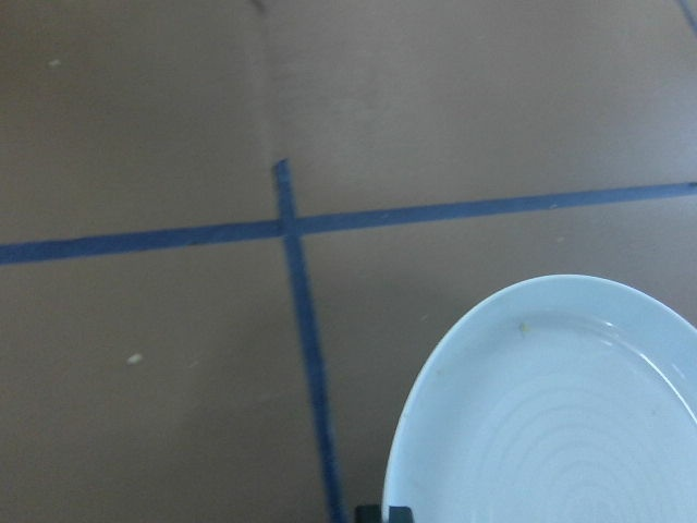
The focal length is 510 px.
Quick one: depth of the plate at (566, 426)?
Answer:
22.2 centimeters
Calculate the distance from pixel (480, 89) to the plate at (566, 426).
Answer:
22.9 centimeters
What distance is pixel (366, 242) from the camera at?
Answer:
28.5 centimeters
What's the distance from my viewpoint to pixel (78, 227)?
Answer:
24.4 centimeters
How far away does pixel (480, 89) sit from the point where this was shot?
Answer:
34.8 centimeters
